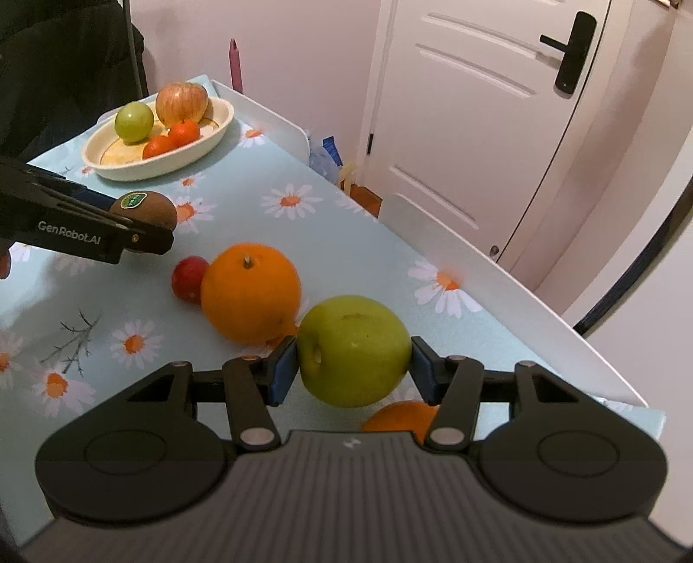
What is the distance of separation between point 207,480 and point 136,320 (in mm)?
190

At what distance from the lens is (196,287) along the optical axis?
0.192 m

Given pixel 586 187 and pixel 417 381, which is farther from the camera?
pixel 586 187

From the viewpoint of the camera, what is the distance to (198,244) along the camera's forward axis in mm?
240

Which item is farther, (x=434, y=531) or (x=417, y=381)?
(x=417, y=381)

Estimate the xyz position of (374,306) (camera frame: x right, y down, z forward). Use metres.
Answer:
(0.010, 0.016, 0.129)

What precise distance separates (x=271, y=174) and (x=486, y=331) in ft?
0.809

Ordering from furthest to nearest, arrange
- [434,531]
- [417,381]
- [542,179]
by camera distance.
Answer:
[542,179]
[417,381]
[434,531]

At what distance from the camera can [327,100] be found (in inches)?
46.54

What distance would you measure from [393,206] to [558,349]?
0.171 meters

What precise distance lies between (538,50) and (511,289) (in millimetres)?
946

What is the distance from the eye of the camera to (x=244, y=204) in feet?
0.914

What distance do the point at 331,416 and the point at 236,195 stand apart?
215mm

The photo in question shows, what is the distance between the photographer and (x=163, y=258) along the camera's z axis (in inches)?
8.88

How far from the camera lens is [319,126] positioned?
49.48 inches

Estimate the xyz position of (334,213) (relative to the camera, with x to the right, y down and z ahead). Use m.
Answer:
(-0.014, -0.047, 0.278)

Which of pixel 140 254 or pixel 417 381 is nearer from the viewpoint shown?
pixel 417 381

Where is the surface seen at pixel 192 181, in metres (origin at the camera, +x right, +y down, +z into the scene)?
(-0.163, -0.089, 0.296)

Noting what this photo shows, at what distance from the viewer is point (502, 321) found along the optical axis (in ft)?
0.716

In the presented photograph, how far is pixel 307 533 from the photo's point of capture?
0.111 ft

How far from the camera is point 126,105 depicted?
0.302m

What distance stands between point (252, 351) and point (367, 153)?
56.45 inches

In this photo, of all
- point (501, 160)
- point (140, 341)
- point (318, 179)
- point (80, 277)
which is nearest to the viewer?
point (140, 341)
